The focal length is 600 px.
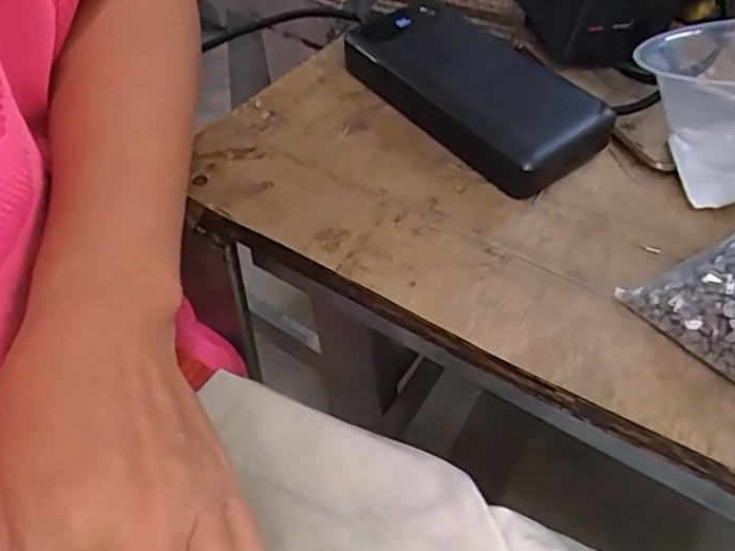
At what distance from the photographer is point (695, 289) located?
0.793 feet

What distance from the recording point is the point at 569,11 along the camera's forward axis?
369 mm

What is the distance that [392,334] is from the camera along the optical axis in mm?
319

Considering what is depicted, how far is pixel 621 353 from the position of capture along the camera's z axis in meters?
0.24

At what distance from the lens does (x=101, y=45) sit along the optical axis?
247mm

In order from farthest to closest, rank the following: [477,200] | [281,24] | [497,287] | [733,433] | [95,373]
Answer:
[281,24]
[477,200]
[497,287]
[733,433]
[95,373]

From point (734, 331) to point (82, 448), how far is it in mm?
230

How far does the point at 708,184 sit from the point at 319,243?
0.20 meters

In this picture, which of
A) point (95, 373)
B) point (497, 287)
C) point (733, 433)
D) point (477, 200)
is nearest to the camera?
point (95, 373)

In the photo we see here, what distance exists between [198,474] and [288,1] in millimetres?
508

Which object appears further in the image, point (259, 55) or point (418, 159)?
point (259, 55)

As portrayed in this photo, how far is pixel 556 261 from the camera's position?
273 millimetres

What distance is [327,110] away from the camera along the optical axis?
34.8 centimetres

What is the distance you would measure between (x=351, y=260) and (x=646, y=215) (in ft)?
0.50

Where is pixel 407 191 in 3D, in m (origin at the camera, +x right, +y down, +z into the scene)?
(0.020, -0.043, 0.301)

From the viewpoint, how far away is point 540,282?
0.27 meters

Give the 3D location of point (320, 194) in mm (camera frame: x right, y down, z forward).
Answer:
(-24, -41, 301)

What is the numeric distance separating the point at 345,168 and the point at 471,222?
0.243ft

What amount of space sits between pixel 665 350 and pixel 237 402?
182 millimetres

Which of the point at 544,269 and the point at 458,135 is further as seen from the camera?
the point at 458,135

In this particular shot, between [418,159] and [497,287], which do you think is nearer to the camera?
[497,287]

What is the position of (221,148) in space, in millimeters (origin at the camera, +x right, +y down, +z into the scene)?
(-78, -68, 321)

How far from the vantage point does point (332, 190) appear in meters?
0.30
